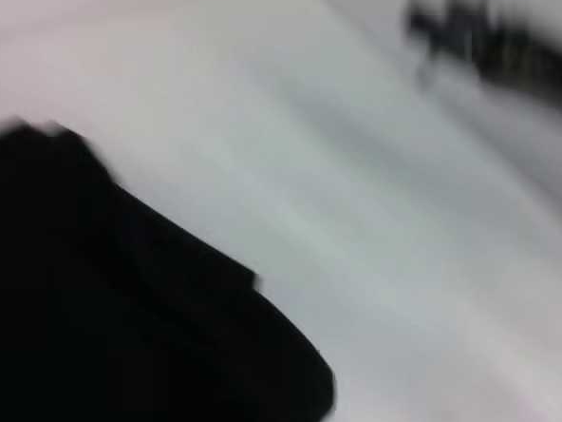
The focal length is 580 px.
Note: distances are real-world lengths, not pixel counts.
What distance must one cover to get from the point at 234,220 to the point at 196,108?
109mm

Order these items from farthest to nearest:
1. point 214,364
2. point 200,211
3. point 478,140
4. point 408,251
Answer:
1. point 478,140
2. point 408,251
3. point 200,211
4. point 214,364

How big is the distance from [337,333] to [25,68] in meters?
0.269

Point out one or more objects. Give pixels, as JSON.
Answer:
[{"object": "shirt", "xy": [129, 316]}]

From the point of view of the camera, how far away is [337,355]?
37.0 cm

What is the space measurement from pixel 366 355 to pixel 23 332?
0.214 m

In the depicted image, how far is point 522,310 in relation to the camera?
1.741 feet

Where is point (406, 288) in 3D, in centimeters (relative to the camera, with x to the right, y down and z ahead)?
(10.0, 6.1, 45.8)

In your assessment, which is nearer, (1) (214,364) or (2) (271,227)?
(1) (214,364)

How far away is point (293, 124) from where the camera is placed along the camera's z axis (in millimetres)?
520

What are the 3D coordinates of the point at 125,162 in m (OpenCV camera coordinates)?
(-0.100, -0.032, 0.377)

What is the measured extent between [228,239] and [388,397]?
146mm

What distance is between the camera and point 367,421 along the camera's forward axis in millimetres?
349

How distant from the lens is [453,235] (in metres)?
0.550

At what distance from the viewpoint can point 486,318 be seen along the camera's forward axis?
1.612 feet

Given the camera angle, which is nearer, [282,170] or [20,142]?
[20,142]

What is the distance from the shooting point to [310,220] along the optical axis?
1.464 ft

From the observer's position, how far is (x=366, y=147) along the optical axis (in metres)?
0.566
